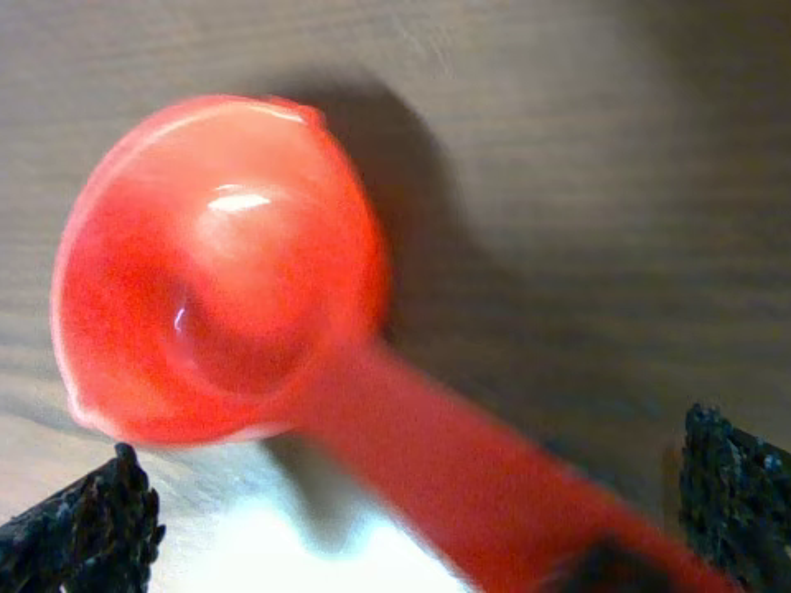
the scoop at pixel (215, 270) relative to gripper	Left by 4.3 cm / up by 2.4 cm / forward by 4.3 cm
